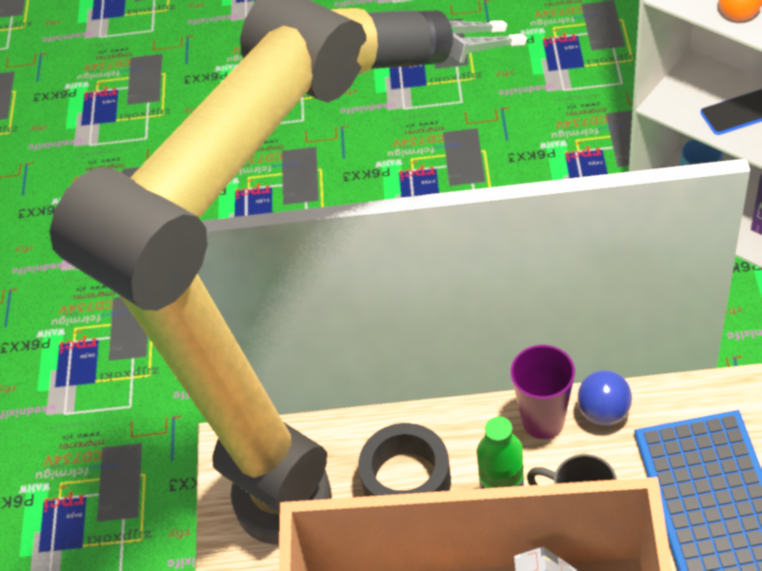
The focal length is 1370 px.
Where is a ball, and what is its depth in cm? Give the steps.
Pixel: (604, 398)
Edge pixels: (577, 397), (631, 397)
Size in the image = 631 - 577 = 54 px
Real size ≈ 6.4 cm
Distance = focal length * real size / size in the image = 1370 * 6.4 / 54 = 162.4 cm
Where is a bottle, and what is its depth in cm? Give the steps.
Pixel: (499, 456)
Edge pixels: (476, 453), (522, 450)
Size in the image = sqrt((522 - 476)^2 + (453 - 450)^2) = 46 px
Real size ≈ 5.1 cm
Distance = focal length * real size / size in the image = 1370 * 5.1 / 46 = 151.9 cm
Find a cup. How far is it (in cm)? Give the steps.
Pixel: (543, 380)
Edge pixels: (514, 392), (571, 392)
Size in the image = 571 - 514 = 57 px
Real size ≈ 6.5 cm
Distance = focal length * real size / size in the image = 1370 * 6.5 / 57 = 156.2 cm
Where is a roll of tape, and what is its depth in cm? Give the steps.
Pixel: (402, 444)
Edge pixels: (359, 461), (448, 455)
Size in the image = sqrt((448 - 359)^2 + (461 - 455)^2) = 89 px
Real size ≈ 10.6 cm
Distance = focal length * real size / size in the image = 1370 * 10.6 / 89 = 163.2 cm
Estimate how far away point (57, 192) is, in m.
3.022
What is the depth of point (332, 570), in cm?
157.4
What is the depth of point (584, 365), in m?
2.081
